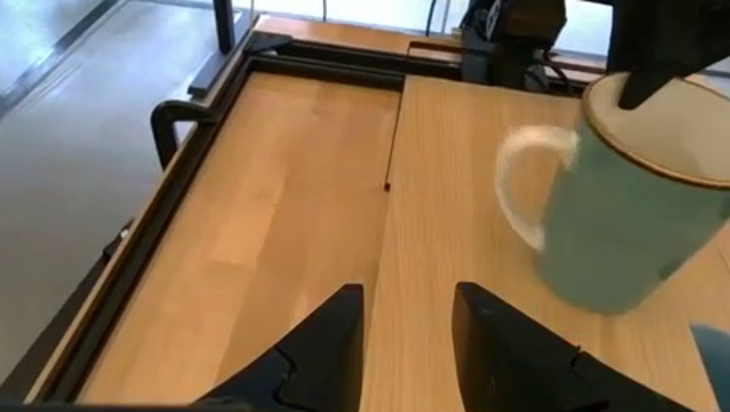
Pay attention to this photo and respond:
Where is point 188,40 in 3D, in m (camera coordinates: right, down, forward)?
(-0.816, -0.758, 2.386)

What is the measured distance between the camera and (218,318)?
0.461m

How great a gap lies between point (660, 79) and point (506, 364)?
10.43 inches

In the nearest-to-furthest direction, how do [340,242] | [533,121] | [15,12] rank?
1. [533,121]
2. [340,242]
3. [15,12]

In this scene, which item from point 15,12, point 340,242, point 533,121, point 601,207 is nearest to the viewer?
point 601,207

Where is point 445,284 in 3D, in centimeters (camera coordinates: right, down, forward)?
(5.0, 4.9, 32.5)

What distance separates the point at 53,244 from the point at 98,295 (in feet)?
4.133

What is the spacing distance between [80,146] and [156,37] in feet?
2.630

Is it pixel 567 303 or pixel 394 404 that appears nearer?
pixel 394 404

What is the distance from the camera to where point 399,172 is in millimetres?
399

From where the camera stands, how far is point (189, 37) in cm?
241.2

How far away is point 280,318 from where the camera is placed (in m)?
0.468

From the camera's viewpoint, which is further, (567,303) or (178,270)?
(178,270)

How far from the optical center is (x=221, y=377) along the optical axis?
42.2cm

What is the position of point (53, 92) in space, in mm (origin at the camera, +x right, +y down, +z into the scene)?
(-1229, -448, 2030)

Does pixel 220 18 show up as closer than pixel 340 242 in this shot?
No

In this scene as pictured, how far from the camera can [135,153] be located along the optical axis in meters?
1.820

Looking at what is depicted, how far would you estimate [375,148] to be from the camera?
2.144ft

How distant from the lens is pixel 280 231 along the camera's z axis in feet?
1.779

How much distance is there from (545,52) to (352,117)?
27.5 centimetres

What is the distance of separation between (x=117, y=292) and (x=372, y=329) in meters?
0.281

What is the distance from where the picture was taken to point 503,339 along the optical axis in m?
0.077

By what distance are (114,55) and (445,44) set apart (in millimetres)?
1927
